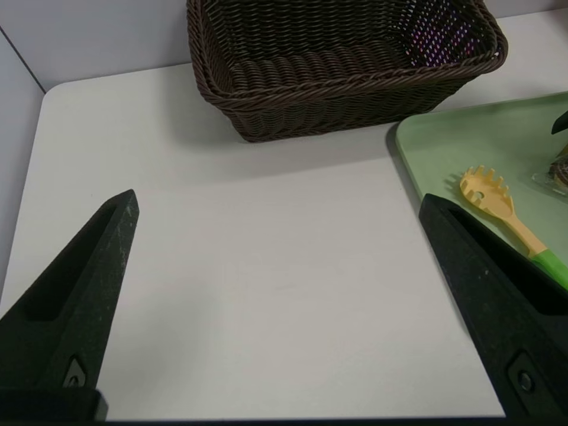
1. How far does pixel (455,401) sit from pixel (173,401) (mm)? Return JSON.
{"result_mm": 225}
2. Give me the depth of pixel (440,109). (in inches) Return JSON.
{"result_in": 18.5}
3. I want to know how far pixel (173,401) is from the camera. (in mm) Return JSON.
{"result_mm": 305}
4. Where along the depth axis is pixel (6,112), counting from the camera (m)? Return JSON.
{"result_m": 0.417}
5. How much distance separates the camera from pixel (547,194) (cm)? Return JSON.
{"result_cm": 40.3}
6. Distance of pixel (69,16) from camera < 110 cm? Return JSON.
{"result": true}
